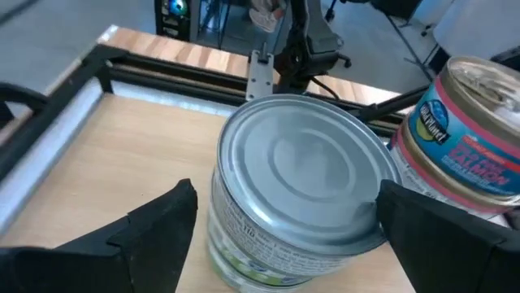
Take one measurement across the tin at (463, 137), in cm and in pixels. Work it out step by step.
Physical size ≈ 7.9 cm
Edges: (463, 57), (463, 183)
Size in the image = 183 - 57 = 126 px
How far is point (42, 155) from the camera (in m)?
0.183
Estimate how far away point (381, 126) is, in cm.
51.4
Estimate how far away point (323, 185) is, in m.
0.109
